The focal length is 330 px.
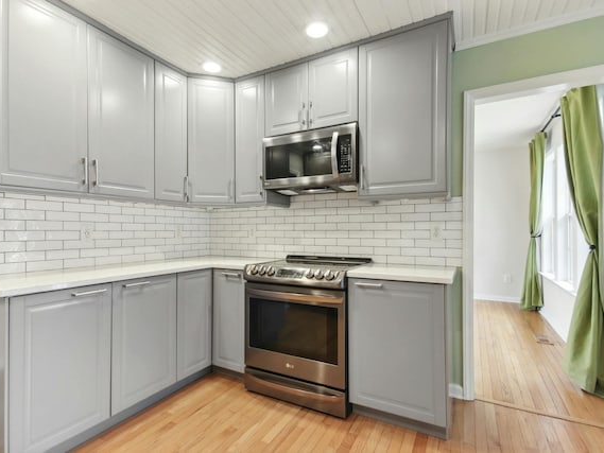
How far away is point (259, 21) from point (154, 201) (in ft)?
4.90

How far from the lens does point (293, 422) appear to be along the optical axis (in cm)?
210

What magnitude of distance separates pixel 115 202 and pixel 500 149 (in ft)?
19.5

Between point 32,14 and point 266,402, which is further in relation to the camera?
point 266,402

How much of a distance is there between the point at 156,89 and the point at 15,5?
0.93 m

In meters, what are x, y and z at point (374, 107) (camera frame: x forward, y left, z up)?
(2.37, -0.51, 0.84)

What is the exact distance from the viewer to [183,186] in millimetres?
2783

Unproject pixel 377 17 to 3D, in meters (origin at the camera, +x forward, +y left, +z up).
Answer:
(2.14, -0.48, 1.34)

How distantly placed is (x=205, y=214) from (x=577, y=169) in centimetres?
331

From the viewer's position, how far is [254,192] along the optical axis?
2882mm

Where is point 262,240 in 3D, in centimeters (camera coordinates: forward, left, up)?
(325, 39, -14)

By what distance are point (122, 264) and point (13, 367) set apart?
3.76ft

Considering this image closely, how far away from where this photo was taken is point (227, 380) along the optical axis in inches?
105

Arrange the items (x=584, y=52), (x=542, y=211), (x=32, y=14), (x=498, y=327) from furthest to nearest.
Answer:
(x=542, y=211) > (x=498, y=327) > (x=584, y=52) > (x=32, y=14)

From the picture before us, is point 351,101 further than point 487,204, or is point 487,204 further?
point 487,204

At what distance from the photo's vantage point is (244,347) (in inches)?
101

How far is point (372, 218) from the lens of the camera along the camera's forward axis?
9.02ft

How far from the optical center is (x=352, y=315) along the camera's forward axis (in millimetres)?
2157

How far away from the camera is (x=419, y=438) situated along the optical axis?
1964 millimetres

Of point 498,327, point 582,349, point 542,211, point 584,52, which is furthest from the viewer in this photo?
point 542,211

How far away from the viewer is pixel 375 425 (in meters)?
2.09

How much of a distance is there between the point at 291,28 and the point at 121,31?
3.80 feet

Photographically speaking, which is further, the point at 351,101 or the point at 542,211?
the point at 542,211
